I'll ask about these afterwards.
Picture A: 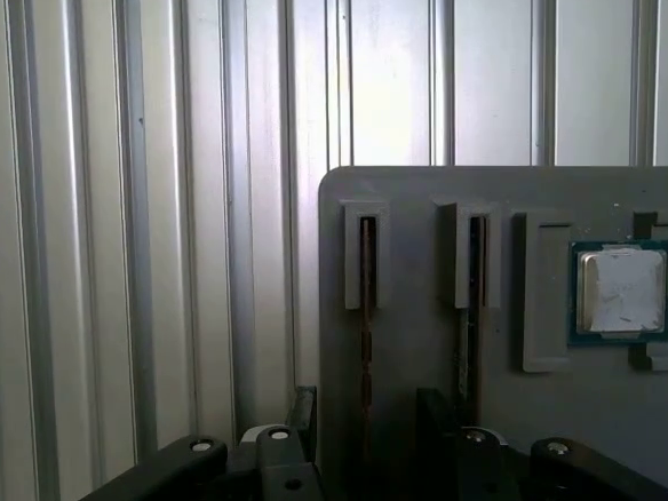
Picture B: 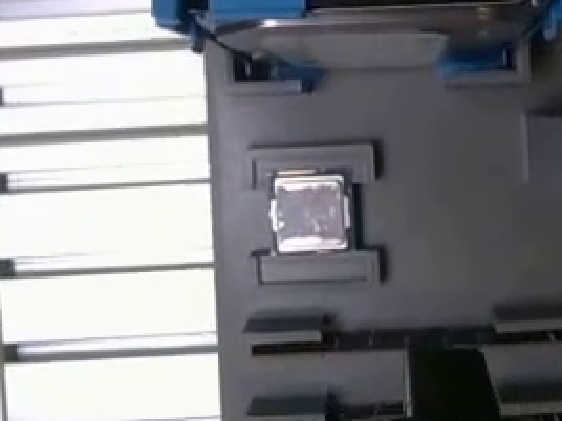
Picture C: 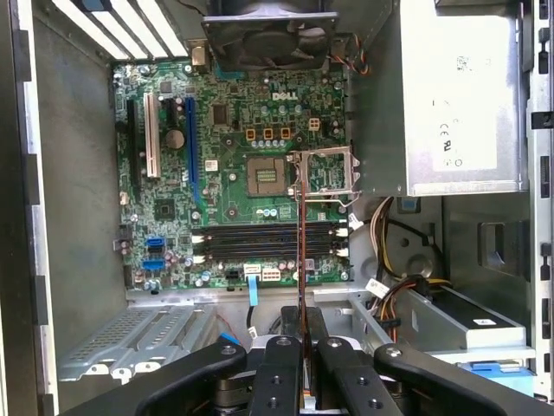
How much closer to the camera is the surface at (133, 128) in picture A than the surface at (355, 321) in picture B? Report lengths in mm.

203 mm.

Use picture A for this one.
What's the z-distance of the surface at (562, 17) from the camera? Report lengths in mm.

Around 172 mm.

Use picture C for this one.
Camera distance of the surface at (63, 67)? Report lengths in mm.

Around 281 mm.

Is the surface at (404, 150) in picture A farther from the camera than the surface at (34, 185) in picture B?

No.

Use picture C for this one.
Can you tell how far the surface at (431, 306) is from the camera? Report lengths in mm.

Around 284 mm.

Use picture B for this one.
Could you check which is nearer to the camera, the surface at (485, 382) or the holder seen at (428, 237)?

The surface at (485, 382).

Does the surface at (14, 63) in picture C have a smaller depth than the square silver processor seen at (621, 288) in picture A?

No.

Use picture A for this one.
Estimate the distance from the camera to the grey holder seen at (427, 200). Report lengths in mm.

Around 165 mm.

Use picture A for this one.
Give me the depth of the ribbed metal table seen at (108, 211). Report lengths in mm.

Around 174 mm.

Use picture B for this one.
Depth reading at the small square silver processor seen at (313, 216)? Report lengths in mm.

Around 363 mm.

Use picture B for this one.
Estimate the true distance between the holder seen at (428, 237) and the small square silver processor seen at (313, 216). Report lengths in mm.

Around 53 mm.

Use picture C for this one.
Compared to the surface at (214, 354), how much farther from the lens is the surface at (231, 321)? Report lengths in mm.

Around 279 mm.

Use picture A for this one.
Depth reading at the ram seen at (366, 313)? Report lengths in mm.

Around 161 mm.

